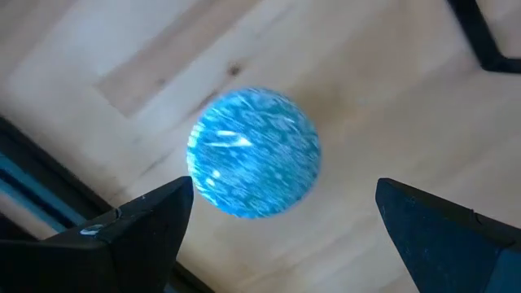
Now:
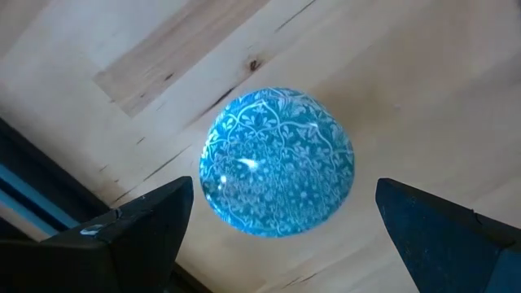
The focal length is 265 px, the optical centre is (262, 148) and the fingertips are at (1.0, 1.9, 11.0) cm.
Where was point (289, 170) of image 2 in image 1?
[265, 155]
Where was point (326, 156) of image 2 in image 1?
[295, 142]
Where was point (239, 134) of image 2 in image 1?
[222, 125]
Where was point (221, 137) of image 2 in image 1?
[207, 128]
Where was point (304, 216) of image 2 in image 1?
[280, 195]
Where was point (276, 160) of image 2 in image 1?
[253, 146]
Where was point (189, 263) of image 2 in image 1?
[184, 256]
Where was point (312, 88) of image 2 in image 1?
[287, 87]
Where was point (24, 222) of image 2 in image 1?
[29, 218]
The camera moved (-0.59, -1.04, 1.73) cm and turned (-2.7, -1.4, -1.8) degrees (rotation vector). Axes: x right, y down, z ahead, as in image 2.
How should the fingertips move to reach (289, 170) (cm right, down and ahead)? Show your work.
Same point in image 1: (265, 155)
Lens distortion: small
Corrected for the turn = (265, 155) rotated by (2.7, 1.4, 1.8) degrees = (271, 143)
Disparity in y = 143 - 170 = -27 px
Pixels from centre = 143 - 148 = -5 px
Depth = (focal length * move down - pixels from centre * move ahead) / disparity = (265 * (-1.04) - (-5) * 1.73) / (-27) = (-275.6 - (-8.65)) / (-27) = -266.95 / (-27) = 9.9 cm
Right of the camera = (x - centre x) * depth / focal length = (289 - 262) * 9.9 / 265 = 1.0 cm
Down from the camera = (y - centre y) * depth / focal length = (170 - 148) * 9.9 / 265 = 0.8 cm
From the fingertips = (right, down, depth) - fingertips = (1.0, 0.8, 9.9) - (1.0, 1.9, 11.0) = (0.0, -1.1, -1.1) cm
Between the fingers? maybe
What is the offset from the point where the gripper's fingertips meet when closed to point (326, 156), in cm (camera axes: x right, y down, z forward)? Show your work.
Same point in image 1: (295, 142)
Lens distortion: small
Corrected for the turn = (295, 142) rotated by (2.7, 1.4, 1.8) degrees = (302, 131)
Disparity in y = 131 - 156 = -25 px
Pixels from centre = 131 - 148 = -17 px
Depth = (focal length * move down - pixels from centre * move ahead) / disparity = (265 * (-1.04) - (-17) * 1.73) / (-25) = (-275.6 - (-29.41)) / (-25) = -246.19 / (-25) = 9.8 cm
Right of the camera = (x - centre x) * depth / focal length = (326 - 262) * 9.8 / 265 = 2.4 cm
Down from the camera = (y - centre y) * depth / focal length = (156 - 148) * 9.8 / 265 = 0.3 cm
From the fingertips = (right, down, depth) - fingertips = (2.4, 0.3, 9.8) - (1.0, 1.9, 11.0) = (1.4, -1.6, -1.2) cm
Between the fingers? no
